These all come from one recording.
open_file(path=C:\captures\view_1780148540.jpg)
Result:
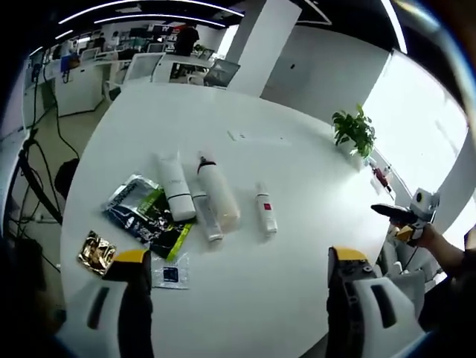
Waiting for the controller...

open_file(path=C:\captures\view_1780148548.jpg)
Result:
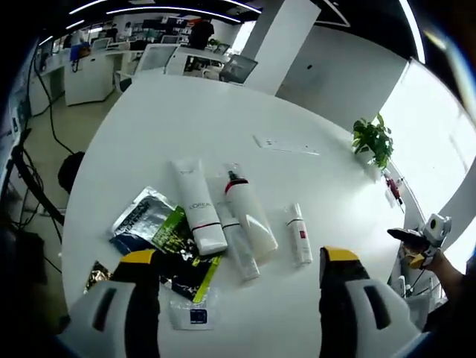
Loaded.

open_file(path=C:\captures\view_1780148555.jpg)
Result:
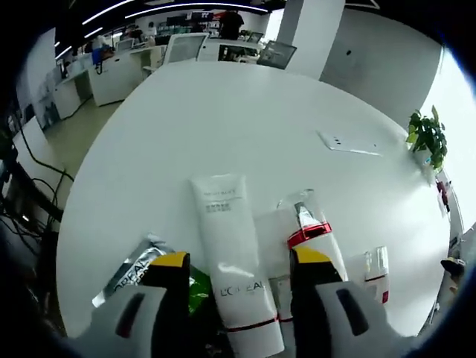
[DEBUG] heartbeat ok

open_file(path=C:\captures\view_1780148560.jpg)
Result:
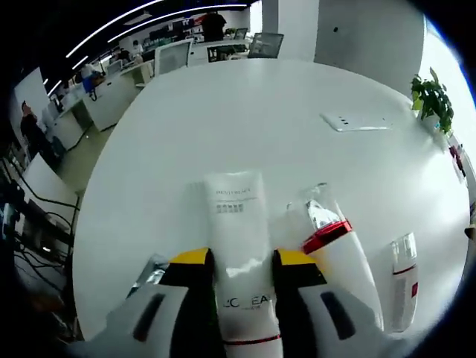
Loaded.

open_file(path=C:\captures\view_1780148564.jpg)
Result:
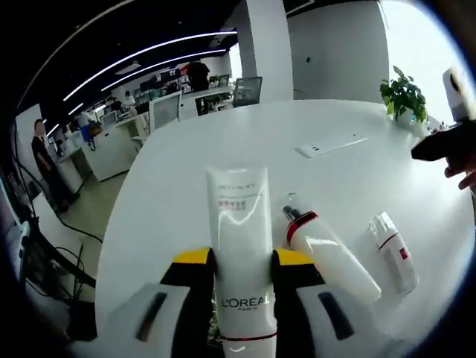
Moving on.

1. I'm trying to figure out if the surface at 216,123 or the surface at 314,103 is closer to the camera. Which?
surface at 216,123
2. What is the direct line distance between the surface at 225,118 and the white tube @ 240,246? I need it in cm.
62.7
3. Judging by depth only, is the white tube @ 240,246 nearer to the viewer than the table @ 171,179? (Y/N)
Y.
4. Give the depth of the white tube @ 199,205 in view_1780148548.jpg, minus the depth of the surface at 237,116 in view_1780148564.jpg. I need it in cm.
-42.4
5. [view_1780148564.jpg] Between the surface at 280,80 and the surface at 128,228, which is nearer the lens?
surface at 128,228
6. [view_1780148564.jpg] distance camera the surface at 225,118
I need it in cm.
64.3
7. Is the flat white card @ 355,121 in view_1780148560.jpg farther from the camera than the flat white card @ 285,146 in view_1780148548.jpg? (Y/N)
N.
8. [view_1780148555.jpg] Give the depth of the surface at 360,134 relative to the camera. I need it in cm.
34.8
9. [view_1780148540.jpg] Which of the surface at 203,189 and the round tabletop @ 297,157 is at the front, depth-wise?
surface at 203,189
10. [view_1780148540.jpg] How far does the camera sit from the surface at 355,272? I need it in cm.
5.5
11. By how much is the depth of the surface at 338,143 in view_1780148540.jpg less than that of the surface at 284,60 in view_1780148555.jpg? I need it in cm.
45.2
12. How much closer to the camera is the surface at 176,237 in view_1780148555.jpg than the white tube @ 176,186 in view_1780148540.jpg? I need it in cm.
12.0
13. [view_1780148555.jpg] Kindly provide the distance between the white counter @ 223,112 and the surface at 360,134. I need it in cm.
39.0
